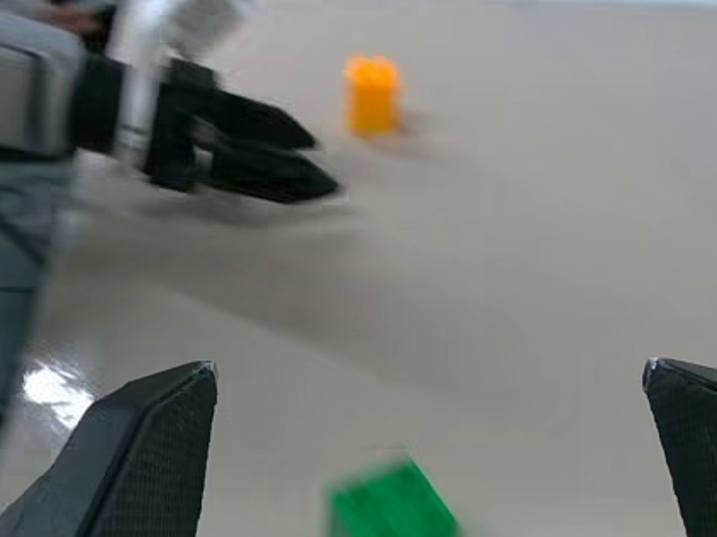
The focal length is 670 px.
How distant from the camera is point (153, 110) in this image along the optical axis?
13.46 inches

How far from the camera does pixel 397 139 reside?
451 millimetres

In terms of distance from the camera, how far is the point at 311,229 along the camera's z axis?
36.6 cm

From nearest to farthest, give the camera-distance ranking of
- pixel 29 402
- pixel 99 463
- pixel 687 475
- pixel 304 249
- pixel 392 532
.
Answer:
1. pixel 99 463
2. pixel 687 475
3. pixel 392 532
4. pixel 29 402
5. pixel 304 249

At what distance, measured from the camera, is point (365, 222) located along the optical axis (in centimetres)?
37.4

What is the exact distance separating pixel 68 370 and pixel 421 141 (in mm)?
270

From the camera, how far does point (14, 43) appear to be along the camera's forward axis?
321 millimetres

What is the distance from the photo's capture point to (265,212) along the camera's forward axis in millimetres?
375

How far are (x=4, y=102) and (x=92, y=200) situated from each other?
6.5 centimetres

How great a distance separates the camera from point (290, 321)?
0.310 metres

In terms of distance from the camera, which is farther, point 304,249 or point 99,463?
point 304,249

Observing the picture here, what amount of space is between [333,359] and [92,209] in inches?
6.57

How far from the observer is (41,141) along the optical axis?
344mm

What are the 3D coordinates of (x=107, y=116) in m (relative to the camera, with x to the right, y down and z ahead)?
(-0.128, -0.077, 0.346)

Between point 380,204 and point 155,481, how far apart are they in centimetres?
32.5

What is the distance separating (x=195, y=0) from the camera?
34.4cm

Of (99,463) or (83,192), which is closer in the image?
(99,463)

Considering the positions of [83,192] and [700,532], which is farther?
[83,192]

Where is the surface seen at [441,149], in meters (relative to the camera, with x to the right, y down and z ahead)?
(0.055, -0.078, 0.445)

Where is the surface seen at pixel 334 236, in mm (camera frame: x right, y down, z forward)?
(-13, -17, 362)

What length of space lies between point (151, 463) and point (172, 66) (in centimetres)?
31.0

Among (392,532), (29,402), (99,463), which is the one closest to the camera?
(99,463)

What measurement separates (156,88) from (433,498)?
246 mm
